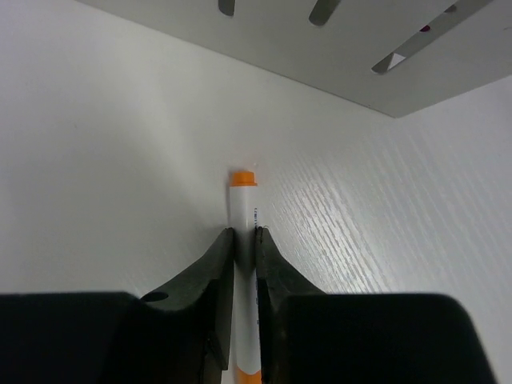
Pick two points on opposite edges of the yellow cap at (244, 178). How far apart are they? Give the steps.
Actual size ≈ 1.0 cm
Endpoints: (231, 178), (254, 178)
Apparent size = 254 - 231 = 23 px
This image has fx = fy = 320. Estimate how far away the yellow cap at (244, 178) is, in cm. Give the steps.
Distance = focal length × actual size / apparent size = 320 × 1.0 / 23 = 13.9 cm
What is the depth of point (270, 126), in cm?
15.2
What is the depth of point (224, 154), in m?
0.149
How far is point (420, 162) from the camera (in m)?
0.162
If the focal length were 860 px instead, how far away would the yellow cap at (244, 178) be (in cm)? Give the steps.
Distance = focal length × actual size / apparent size = 860 × 1.0 / 23 = 37.4 cm
